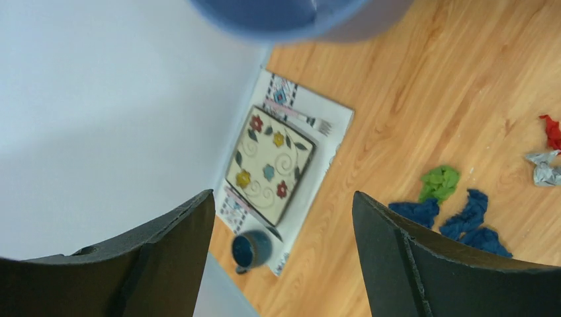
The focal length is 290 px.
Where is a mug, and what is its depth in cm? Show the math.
Location: (252, 244)
Edges: (233, 257), (270, 240)
Size in pixels = √((270 − 233)² + (257 − 240)²) = 41 px
True size ≈ 9.2 cm
Depth = focal length × true size / size in pixels = 290 × 9.2 / 41 = 65.1 cm
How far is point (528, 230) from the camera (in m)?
0.372
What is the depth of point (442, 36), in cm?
44.6
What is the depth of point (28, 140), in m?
0.482
